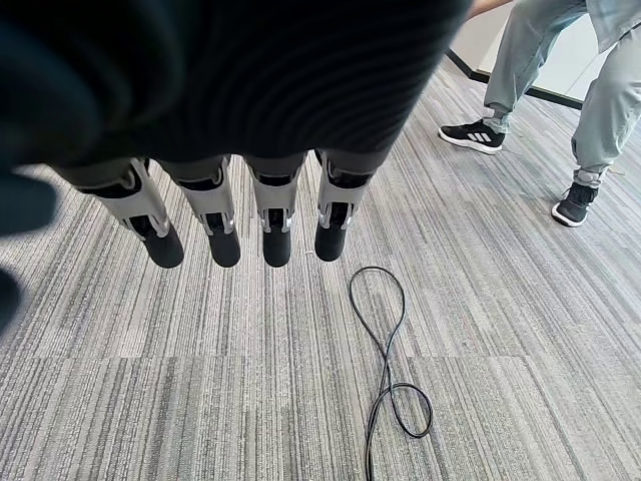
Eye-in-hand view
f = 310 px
(1) The spot at pixel (140, 234): less than 20 cm from camera? (yes/no)
Solution: yes
(2) For this photo, is the spot at pixel (538, 222) or the spot at pixel (222, 130) closer to the camera?
Solution: the spot at pixel (222, 130)
(3) I want to know how far the spot at pixel (571, 243) is from the camera.
Solution: 91.1 cm
(4) Checking: how far is the spot at pixel (424, 432) from my camera right now?
Solution: 48.2 cm
(5) Between the spot at pixel (384, 79) and the spot at pixel (208, 150), how far is it?
Solution: 3.7 cm
(6) depth from camera for the spot at pixel (384, 79)
Solution: 5.6 cm
(7) Tell me the distance from the camera to the spot at pixel (208, 150).
Solution: 6.7 cm
